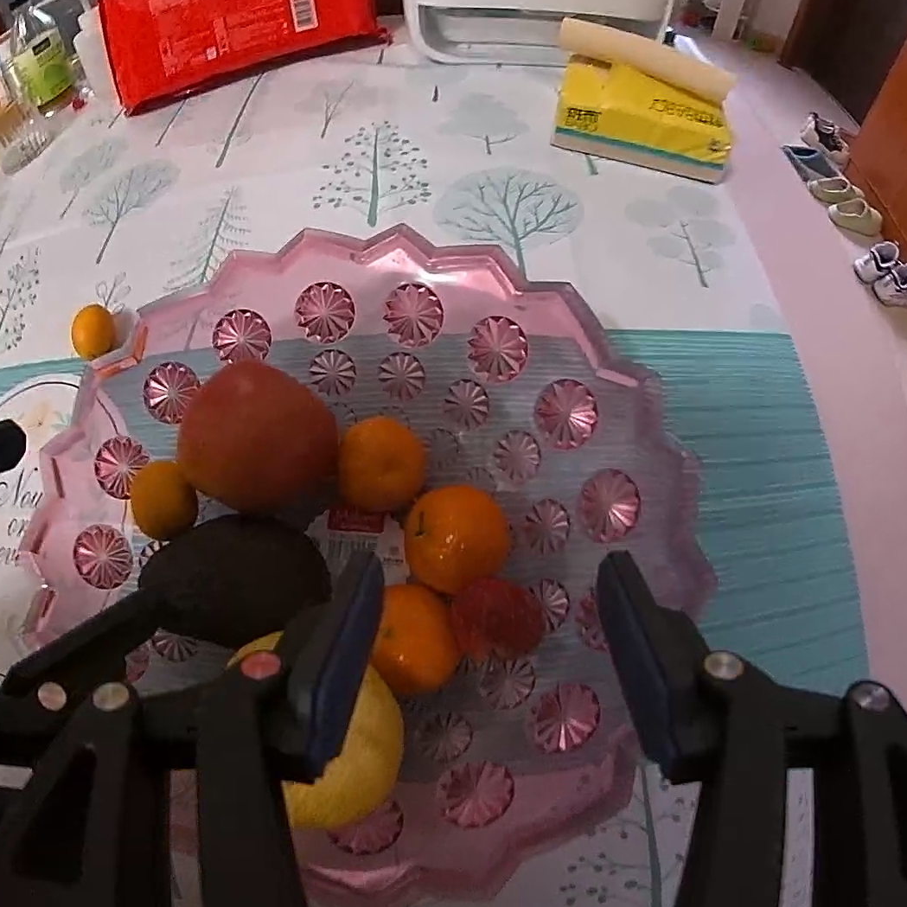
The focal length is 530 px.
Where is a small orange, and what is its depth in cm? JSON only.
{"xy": [456, 526], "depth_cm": 19.6}
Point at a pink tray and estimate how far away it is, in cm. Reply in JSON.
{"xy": [509, 379], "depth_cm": 23.2}
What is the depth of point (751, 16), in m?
2.044
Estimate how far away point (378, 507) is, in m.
0.218
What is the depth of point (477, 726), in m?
0.180
